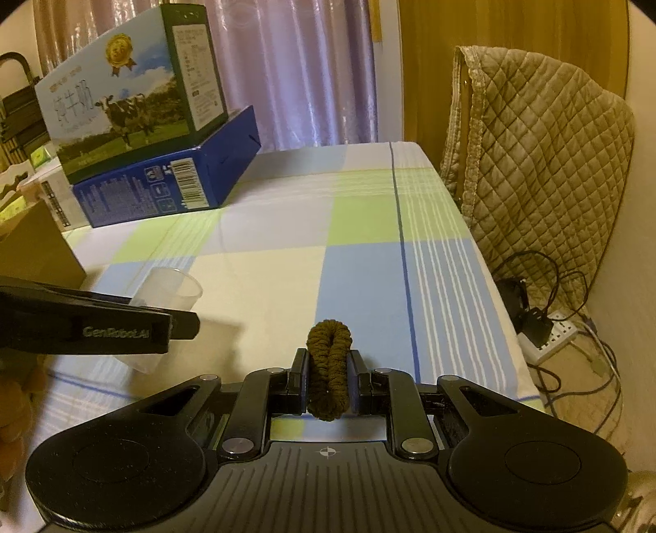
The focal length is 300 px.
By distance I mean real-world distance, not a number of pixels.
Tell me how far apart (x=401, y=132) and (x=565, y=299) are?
521 mm

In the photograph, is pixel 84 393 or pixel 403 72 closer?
pixel 84 393

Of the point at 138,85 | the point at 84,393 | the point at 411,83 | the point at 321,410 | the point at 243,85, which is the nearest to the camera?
the point at 321,410

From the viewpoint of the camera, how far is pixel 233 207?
0.383 m

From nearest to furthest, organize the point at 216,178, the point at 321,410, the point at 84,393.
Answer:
1. the point at 321,410
2. the point at 84,393
3. the point at 216,178

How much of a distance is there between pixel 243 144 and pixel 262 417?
0.480 m

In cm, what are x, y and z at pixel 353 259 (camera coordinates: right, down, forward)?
(2.6, -2.1, 28.7)

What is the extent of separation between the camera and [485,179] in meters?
0.438

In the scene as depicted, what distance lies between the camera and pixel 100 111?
278 mm

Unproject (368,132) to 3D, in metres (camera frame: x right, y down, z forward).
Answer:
(0.180, -0.629, 1.168)

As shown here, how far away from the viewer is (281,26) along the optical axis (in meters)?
0.895

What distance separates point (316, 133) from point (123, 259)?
1088 mm

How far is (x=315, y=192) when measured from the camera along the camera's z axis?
383mm

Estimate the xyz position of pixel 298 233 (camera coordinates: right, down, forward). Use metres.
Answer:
(-0.029, -0.052, 0.324)

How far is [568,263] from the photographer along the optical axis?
20.02 inches

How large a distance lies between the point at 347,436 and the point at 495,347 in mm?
127

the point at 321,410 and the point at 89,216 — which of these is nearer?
the point at 321,410

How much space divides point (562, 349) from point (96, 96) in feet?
3.033

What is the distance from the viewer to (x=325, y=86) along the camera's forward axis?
3.458 ft

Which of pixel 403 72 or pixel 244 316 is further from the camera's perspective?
pixel 403 72

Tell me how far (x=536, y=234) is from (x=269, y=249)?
1.662ft

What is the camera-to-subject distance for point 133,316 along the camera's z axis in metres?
0.122

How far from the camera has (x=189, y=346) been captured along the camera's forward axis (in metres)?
0.234
